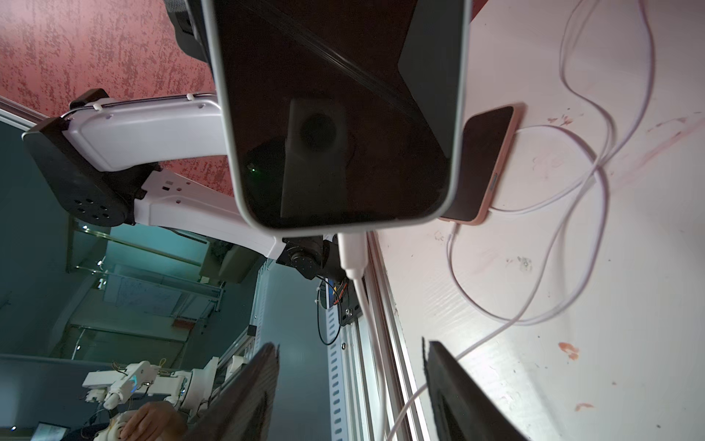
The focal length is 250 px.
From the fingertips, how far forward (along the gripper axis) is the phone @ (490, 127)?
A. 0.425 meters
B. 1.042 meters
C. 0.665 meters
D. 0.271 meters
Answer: D
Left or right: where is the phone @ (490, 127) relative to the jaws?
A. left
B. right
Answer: B
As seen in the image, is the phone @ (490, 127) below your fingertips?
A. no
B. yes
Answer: A
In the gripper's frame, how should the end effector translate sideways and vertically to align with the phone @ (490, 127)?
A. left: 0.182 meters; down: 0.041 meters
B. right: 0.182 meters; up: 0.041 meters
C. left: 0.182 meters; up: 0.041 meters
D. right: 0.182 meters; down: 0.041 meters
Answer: B
